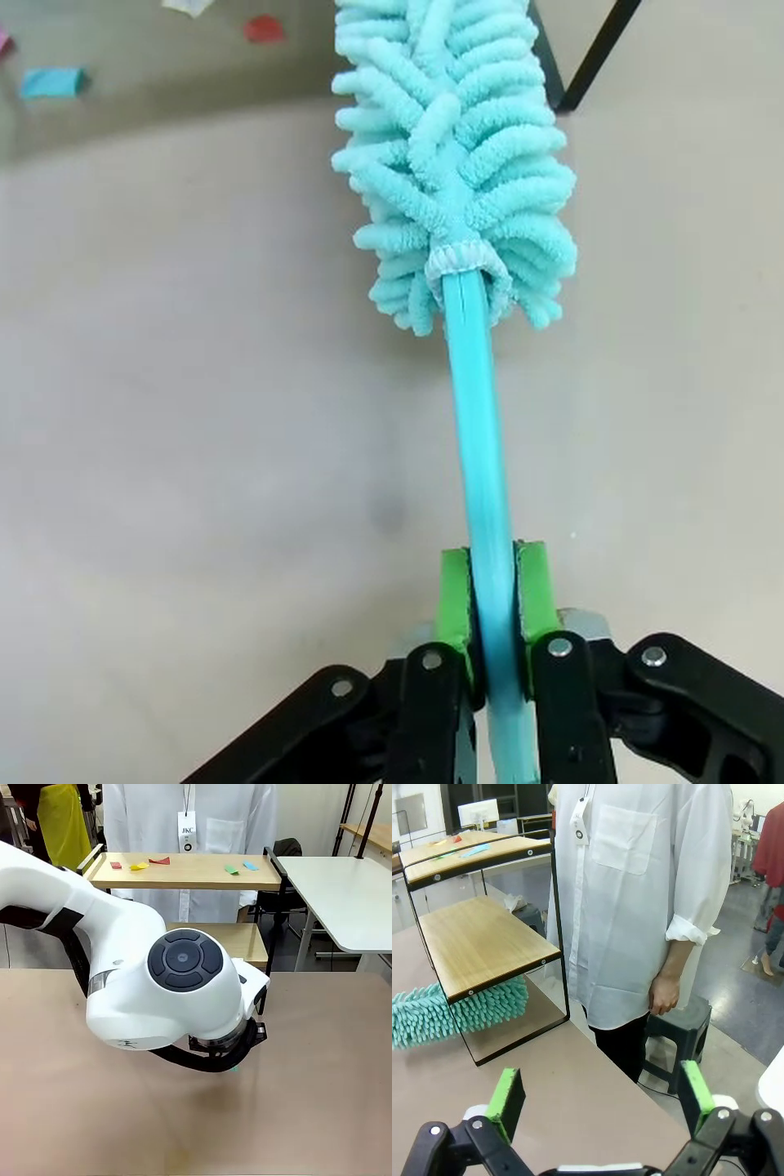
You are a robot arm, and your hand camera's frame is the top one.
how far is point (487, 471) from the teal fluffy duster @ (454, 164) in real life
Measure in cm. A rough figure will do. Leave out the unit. 7
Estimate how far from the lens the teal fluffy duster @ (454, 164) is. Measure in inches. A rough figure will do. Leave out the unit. 5
